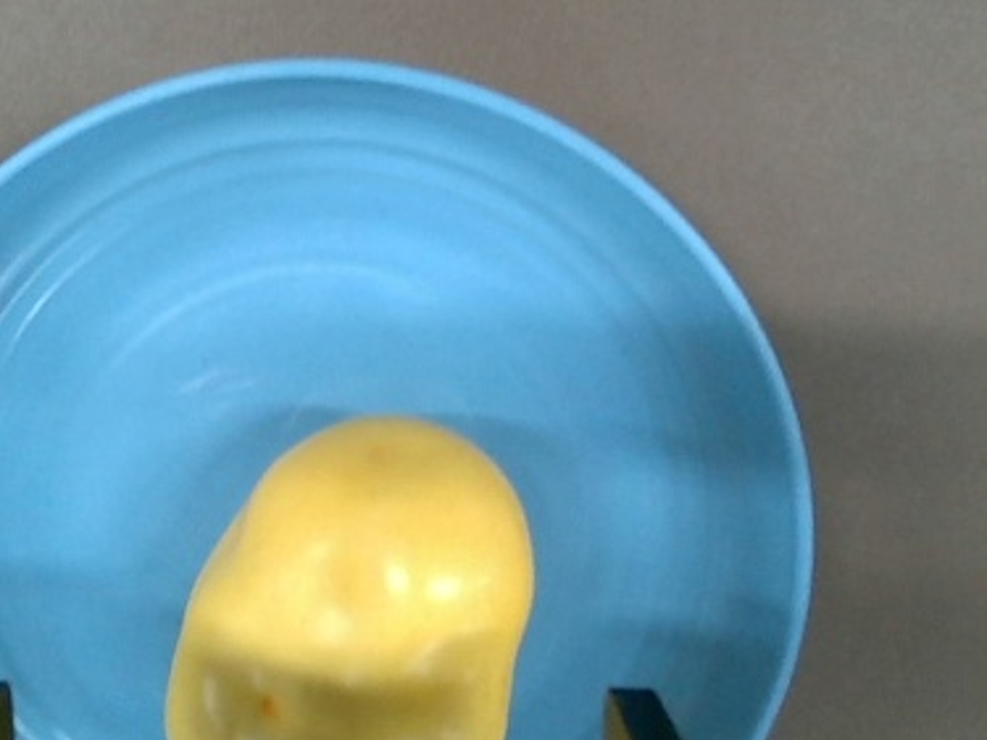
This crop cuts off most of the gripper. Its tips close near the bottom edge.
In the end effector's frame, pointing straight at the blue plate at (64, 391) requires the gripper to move up.
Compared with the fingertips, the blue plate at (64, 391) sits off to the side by 6 cm to the left.
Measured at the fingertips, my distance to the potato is 2 cm.
